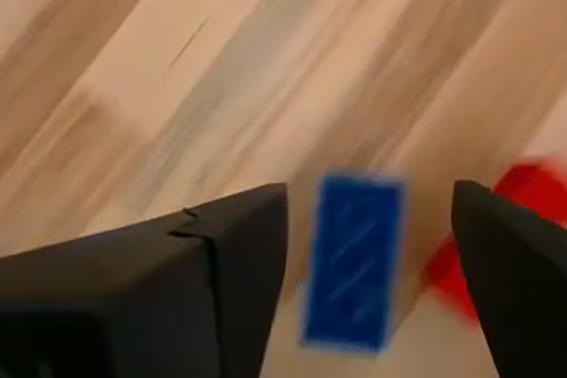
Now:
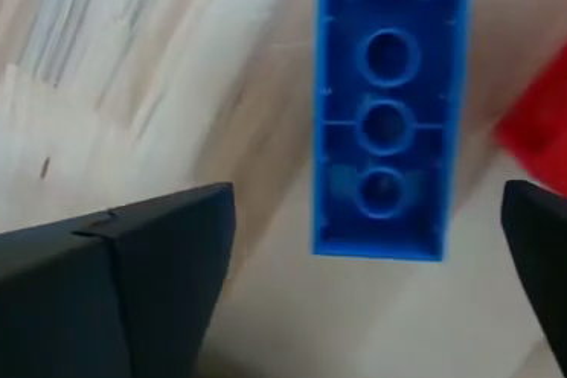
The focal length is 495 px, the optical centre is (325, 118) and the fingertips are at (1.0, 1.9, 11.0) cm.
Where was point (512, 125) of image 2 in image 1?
[432, 269]
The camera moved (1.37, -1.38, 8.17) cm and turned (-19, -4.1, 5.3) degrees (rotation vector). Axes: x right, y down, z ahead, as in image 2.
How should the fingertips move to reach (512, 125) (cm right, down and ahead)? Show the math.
Same point in image 1: (432, 269)
Lens distortion: small
Without the rotation = (432, 269) rotated by (19, 4.1, -5.3) degrees = (471, 90)
Parallax in x = 471 - 512 = -41 px
Pixels from centre = 471 - 325 = 146 px
Depth = (focal length * move right - pixels from centre * move ahead) / parallax = (495 * 1.37 - 146 * 8.17) / (-41) = (678.15 - 1192.82) / (-41) = -514.67 / (-41) = 12.6 cm
Right of the camera = (x - centre x) * depth / focal length = (512 - 325) * 12.6 / 495 = 4.8 cm
Down from the camera = (y - centre y) * depth / focal length = (125 - 118) * 12.6 / 495 = 0.2 cm
From the fingertips = (right, down, depth) - fingertips = (4.8, 0.2, 12.6) - (1.0, 1.9, 11.0) = (3.8, -1.7, 1.6) cm
Between the fingers? no
